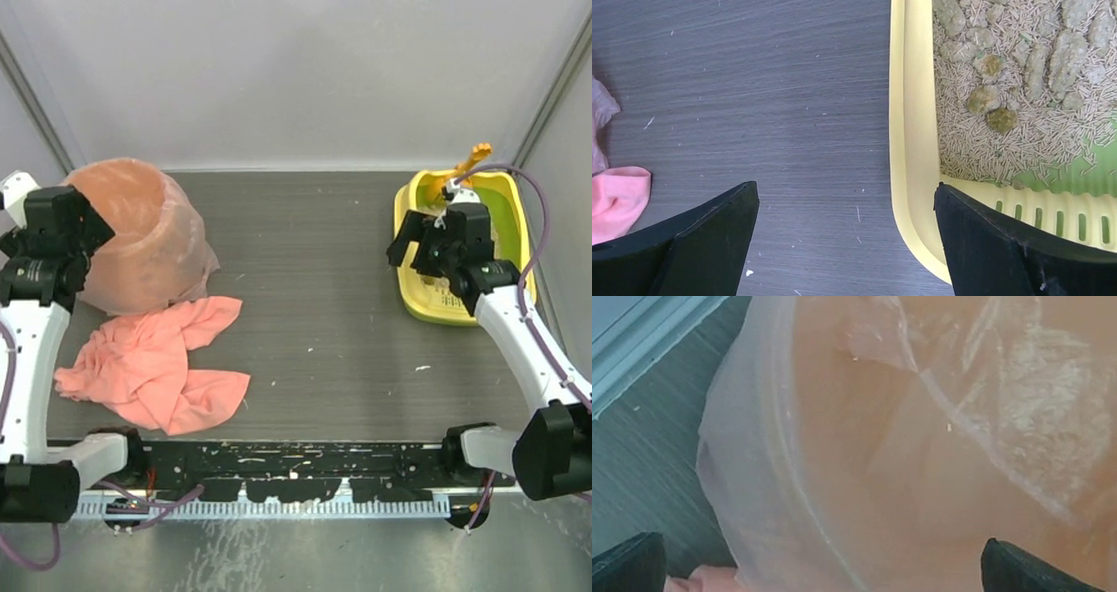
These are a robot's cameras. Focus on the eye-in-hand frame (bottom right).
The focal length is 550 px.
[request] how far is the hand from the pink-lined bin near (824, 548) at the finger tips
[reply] The gap from the gripper tips to the pink-lined bin near (824, 548) is around 43 mm.
